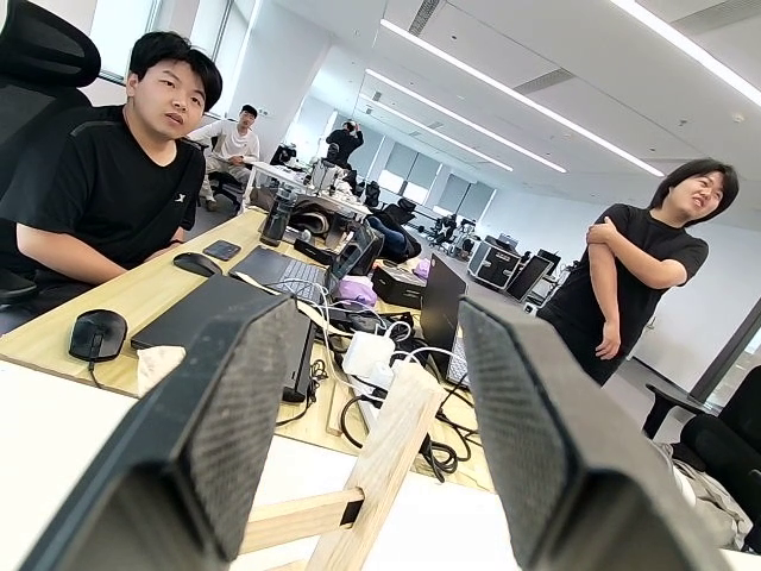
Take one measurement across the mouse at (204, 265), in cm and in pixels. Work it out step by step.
Real size ≈ 10.8 cm
Opposite edges: (176, 256), (221, 271)
Size in the image = √((221 − 176)² + (271 − 256)²) = 47 px
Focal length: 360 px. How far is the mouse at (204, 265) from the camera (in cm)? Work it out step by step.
Distance = focal length × real size / size in the image = 360 × 10.8 / 47 = 82.7 cm
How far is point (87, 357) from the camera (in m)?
0.455
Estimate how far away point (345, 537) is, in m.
0.232
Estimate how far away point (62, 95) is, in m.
0.889
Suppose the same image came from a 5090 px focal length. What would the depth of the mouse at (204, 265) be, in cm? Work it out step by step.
Distance = focal length × real size / size in the image = 5090 × 10.8 / 47 = 1169.6 cm
